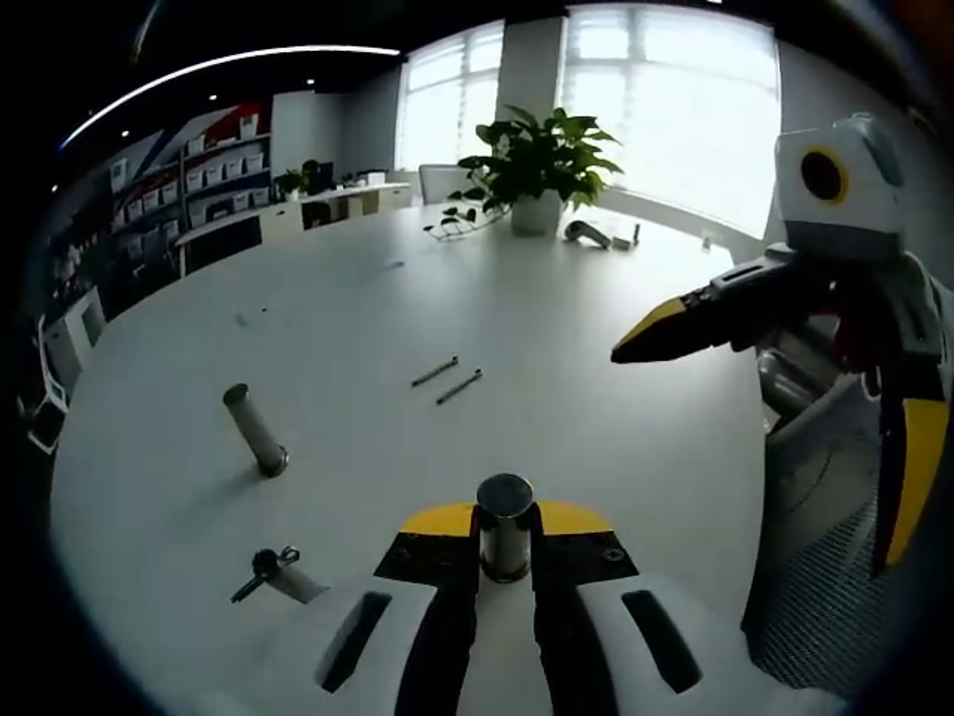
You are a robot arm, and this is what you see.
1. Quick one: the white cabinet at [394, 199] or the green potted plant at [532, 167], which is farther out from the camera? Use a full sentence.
Checking the green potted plant at [532, 167] against the white cabinet at [394, 199], the farther from the camera turns out to be the white cabinet.
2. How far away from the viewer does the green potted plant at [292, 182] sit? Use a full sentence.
From the lens, the green potted plant at [292, 182] is about 215.2 centimetres away.
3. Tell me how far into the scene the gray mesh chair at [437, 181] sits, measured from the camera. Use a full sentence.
The camera sees the gray mesh chair at [437, 181] at a depth of 143.5 centimetres.
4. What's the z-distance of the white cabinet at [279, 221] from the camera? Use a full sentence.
The image puts the white cabinet at [279, 221] at a depth of 197.3 centimetres.
